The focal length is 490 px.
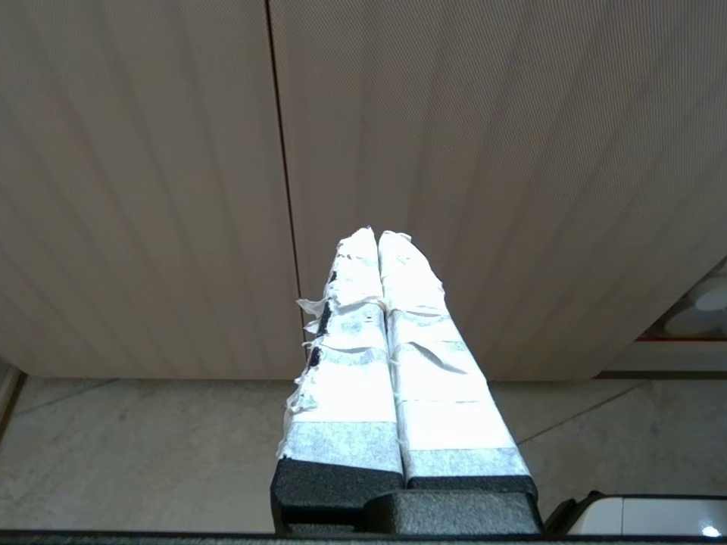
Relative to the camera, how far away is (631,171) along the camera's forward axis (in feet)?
1.286

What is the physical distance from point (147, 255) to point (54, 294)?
0.145 m

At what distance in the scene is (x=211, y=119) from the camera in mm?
333

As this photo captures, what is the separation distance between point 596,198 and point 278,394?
1.783ft

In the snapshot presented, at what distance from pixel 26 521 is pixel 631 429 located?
2.916ft

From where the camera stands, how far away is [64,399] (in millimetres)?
743

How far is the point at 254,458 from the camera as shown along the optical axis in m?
0.708

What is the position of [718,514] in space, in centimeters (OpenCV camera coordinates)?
(32.2, 22.1, 46.2)

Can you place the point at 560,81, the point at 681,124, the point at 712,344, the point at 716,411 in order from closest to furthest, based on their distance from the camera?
the point at 560,81 < the point at 681,124 < the point at 712,344 < the point at 716,411

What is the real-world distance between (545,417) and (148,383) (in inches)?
24.57

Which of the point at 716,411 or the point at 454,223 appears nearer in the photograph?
the point at 454,223

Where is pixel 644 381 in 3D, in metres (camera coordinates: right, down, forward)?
(0.450, 0.177, 0.814)

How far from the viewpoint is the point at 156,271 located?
18.89 inches

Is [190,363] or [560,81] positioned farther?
[190,363]

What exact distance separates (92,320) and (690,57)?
604 millimetres

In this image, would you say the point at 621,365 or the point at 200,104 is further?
the point at 621,365

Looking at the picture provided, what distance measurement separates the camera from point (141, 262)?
46.7cm

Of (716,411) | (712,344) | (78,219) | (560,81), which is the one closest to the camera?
(560,81)

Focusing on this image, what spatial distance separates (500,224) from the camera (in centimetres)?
43.8

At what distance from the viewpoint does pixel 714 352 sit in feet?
2.424

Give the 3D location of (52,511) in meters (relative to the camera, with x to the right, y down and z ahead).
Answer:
(-0.431, 0.332, 0.651)

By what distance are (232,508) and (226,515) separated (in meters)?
0.011

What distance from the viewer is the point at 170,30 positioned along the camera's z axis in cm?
28.1
